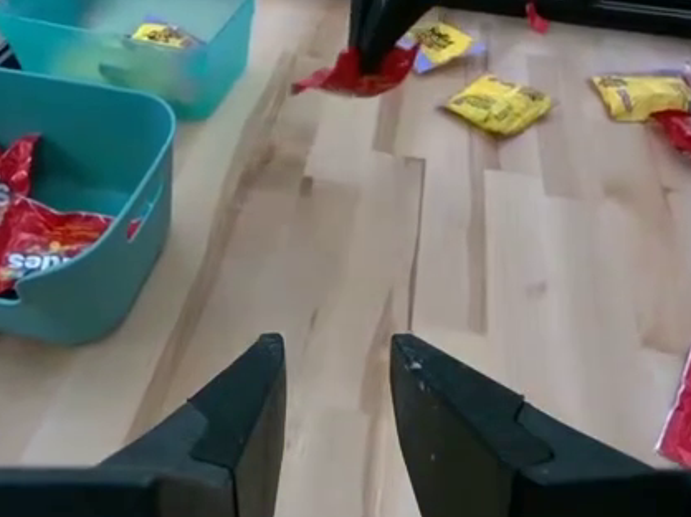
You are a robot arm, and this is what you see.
(1) If this picture were rotated 180 degrees, would the yellow candy packet at (501,106) end up to the right or left of the red packet at (339,78)?
Solution: left
(2) Suppose a straight sweep across the picture passes the yellow candy packet at (501,106) and then the red packet at (339,78). Does it end on the right or left side?
Solution: left
